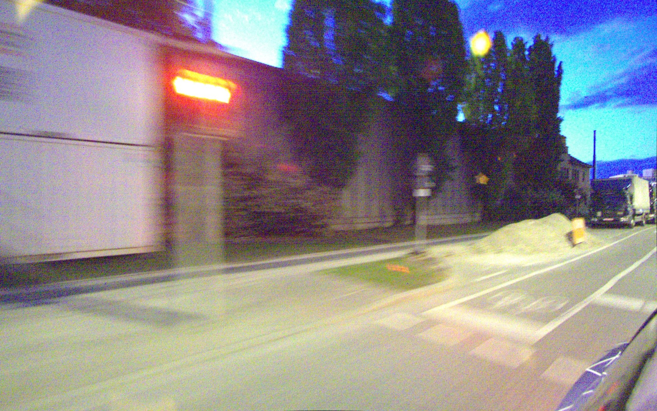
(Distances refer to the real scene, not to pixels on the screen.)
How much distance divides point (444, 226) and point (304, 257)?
1588 cm

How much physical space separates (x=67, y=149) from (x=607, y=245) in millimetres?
17739

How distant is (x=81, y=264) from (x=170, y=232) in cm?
564

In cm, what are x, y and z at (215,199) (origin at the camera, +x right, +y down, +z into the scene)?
(-393, -8, 1222)

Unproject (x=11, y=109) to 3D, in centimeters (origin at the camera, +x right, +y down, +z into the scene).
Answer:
(-638, -181, 693)

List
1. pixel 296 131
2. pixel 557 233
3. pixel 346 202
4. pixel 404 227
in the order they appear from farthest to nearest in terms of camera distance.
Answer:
pixel 404 227 > pixel 346 202 > pixel 296 131 > pixel 557 233

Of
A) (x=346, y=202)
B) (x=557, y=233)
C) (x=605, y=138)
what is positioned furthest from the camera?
(x=605, y=138)

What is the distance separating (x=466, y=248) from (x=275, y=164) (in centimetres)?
815

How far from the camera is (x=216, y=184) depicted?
41.0 feet

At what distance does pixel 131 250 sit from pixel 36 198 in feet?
7.07

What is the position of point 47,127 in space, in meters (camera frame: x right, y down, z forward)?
(-5.95, -1.54, 7.30)

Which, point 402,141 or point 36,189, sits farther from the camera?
point 402,141

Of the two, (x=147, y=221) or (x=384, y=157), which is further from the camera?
(x=384, y=157)

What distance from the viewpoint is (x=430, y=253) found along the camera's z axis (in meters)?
10.5

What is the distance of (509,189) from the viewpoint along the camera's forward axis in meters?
32.8

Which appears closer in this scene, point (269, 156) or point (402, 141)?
point (269, 156)

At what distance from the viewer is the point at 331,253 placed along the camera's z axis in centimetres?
1052

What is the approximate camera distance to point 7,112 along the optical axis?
6.89 metres

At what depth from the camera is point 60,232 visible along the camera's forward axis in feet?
24.4

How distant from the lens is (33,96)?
23.5ft

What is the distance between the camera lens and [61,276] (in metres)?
6.99

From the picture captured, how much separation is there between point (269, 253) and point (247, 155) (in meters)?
5.18

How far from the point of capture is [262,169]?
1367 cm
